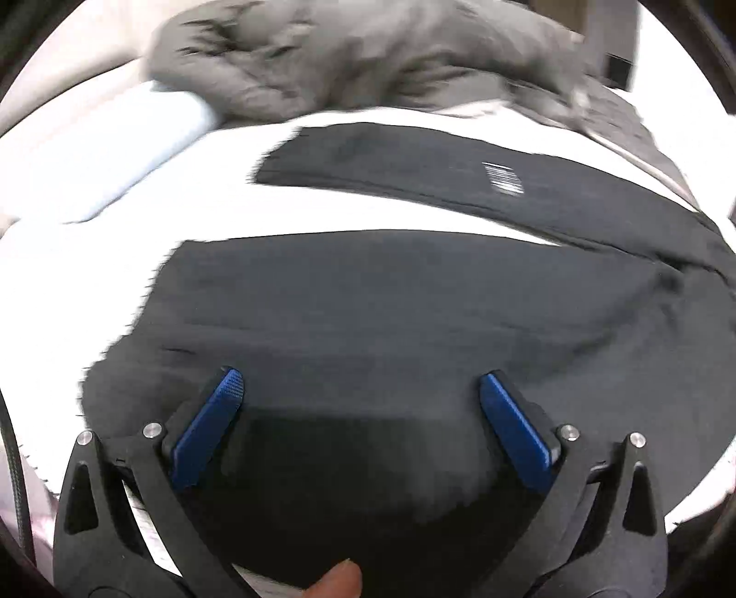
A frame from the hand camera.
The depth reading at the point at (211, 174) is 30.9 centimeters.
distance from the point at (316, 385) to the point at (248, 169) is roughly 30.0 centimeters
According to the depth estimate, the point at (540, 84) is 50.0 centimeters from the camera.
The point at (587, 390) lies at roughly 11.0 centimeters from the camera.
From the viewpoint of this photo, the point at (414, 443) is 10.4 centimeters away.
